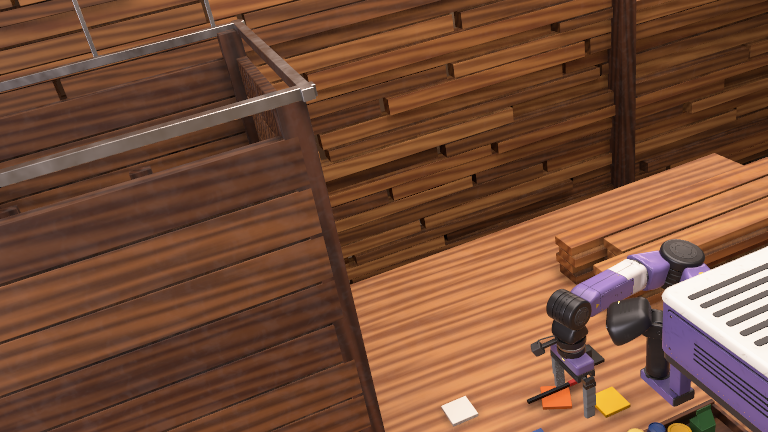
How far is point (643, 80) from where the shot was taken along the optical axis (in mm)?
3773

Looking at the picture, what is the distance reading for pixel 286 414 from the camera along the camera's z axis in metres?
1.608

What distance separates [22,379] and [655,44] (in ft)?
11.515

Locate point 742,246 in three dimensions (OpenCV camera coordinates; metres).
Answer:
(1.179, 0.100, 2.246)

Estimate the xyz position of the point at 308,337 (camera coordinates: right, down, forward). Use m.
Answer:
(-0.170, 0.274, 1.540)

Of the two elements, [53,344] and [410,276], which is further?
[410,276]

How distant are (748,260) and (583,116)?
8.460 ft

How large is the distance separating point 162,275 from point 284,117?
1.303ft

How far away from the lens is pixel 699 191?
2.479 metres

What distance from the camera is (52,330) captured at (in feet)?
4.326

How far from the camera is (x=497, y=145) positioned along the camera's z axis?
3580 mm

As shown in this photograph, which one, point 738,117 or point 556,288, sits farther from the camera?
point 738,117

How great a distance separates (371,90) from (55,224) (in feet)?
7.133

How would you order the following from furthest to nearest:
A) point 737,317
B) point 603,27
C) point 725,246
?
point 603,27
point 725,246
point 737,317

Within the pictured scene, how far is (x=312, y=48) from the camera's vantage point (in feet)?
10.102

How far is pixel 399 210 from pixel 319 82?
0.818 metres

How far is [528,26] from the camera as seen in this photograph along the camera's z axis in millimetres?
3381

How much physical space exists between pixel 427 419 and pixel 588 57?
2.415m

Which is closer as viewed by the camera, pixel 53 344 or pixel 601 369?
pixel 53 344

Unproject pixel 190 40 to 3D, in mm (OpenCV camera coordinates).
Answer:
(-542, -492, 1914)

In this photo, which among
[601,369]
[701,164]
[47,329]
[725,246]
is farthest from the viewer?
[701,164]

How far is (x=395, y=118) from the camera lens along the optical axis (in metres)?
3.361

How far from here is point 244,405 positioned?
1.554 metres
